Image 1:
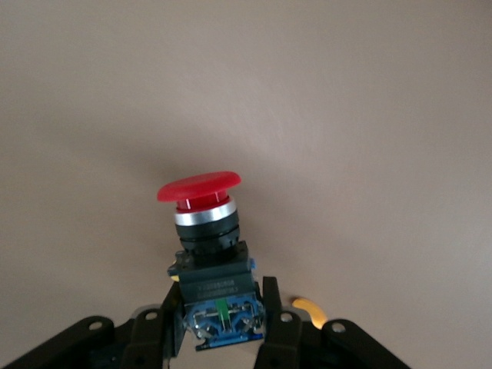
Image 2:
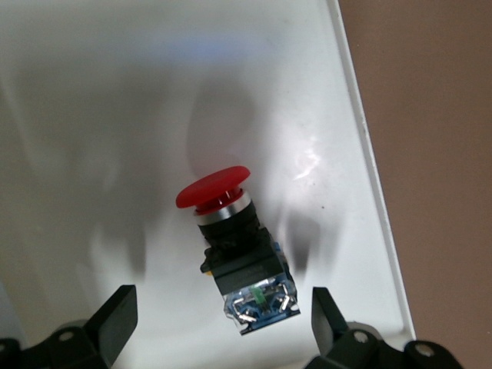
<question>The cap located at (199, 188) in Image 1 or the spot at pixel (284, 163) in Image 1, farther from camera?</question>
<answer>Probably the spot at pixel (284, 163) in Image 1.</answer>
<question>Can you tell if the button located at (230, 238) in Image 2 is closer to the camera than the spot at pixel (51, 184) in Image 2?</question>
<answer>yep</answer>
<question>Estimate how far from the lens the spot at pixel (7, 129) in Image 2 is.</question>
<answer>The depth is 0.155 meters.</answer>
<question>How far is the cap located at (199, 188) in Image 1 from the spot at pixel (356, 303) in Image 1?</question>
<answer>Roughly 0.271 meters.</answer>
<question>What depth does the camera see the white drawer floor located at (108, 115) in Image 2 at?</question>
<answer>Looks like 0.156 meters.</answer>
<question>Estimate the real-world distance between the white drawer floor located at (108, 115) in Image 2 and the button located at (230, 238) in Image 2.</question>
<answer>Just about 0.092 meters.</answer>
